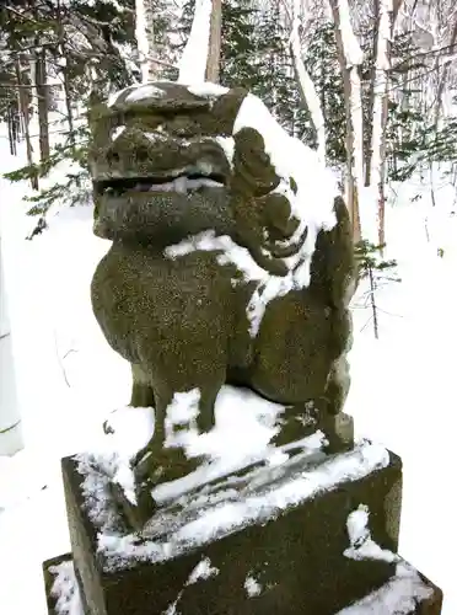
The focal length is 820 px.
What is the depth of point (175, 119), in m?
1.47
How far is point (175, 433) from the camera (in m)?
1.58
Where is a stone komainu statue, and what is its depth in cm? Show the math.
Pixel: (219, 256)
Edge pixels: (156, 83), (289, 440)
Span in the image = sqrt((289 - 156)^2 + (440 - 83)^2) = 381 px
True span: about 72.0 cm
Depth = focal length * true span / span in the image = 820 * 72.0 / 381 = 155.0 cm
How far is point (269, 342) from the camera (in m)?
1.64
